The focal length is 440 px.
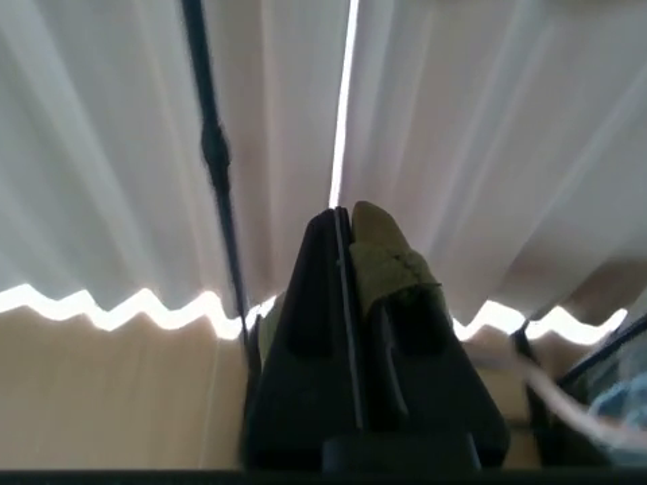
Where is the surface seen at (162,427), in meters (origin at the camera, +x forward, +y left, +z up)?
(1.145, 0.419, -0.483)

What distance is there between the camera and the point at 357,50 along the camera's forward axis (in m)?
0.644

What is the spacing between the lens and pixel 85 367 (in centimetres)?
122.6

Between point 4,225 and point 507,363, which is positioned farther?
point 507,363

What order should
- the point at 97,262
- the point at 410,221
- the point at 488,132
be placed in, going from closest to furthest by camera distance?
the point at 488,132 → the point at 410,221 → the point at 97,262

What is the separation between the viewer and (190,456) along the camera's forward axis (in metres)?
1.104

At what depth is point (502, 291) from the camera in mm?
1205

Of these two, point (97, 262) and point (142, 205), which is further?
point (97, 262)

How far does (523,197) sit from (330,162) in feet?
1.265

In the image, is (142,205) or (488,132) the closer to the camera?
(488,132)

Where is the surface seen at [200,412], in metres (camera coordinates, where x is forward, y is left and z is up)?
(1.168, 0.327, -0.452)

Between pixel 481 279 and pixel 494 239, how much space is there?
0.161 metres

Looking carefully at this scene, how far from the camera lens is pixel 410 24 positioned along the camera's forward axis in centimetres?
61.5

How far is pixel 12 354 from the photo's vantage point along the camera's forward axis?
1234mm

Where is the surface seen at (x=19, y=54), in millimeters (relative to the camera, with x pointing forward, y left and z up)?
(689, 479, 297)

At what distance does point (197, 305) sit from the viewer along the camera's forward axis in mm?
1331

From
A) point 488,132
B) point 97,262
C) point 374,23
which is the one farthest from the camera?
point 97,262

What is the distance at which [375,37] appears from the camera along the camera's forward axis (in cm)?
61.8

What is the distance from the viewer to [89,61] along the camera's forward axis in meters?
0.667

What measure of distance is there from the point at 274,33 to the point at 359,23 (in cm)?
12.9

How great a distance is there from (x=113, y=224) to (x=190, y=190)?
0.842ft

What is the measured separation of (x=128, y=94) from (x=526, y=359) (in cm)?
119.3

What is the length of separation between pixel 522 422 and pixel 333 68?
40.16 inches
